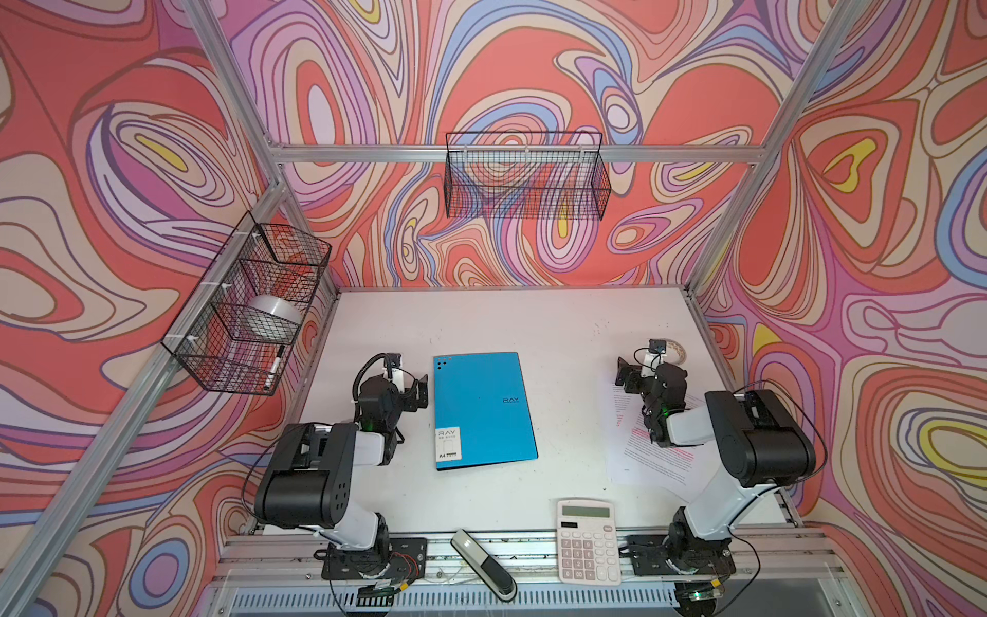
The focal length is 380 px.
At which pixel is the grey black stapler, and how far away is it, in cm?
(460, 540), 75.3 cm
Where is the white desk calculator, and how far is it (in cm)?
(587, 536), 75.4 cm
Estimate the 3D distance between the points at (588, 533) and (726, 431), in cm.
38.3
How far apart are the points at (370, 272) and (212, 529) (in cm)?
76.5
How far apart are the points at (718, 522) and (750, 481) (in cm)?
14.8
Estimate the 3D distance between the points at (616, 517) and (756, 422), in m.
0.378
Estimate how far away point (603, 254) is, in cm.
119.4
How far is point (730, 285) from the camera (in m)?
1.095
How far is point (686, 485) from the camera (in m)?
0.836
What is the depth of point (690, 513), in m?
0.659
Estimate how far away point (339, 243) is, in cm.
113.6
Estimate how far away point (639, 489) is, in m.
0.844
